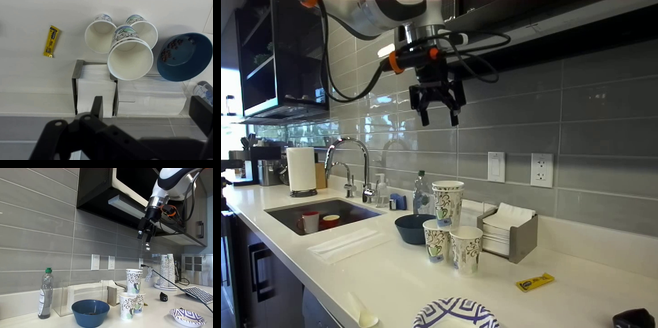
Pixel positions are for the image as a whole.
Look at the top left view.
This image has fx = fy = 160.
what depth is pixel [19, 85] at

Pixel [19, 85] lies at roughly 657 mm from the camera.

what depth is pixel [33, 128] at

Measured from the camera, pixel [33, 128] is 597 mm away.

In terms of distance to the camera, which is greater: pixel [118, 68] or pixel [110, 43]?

Given pixel [118, 68] and pixel [110, 43], the farther one from the lens is pixel [110, 43].

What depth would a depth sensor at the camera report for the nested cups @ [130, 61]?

Measured from the camera, the nested cups @ [130, 61] is 379 mm away.

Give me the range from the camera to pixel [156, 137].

Seen from the camera, pixel [156, 137] lies at a depth of 567 mm.

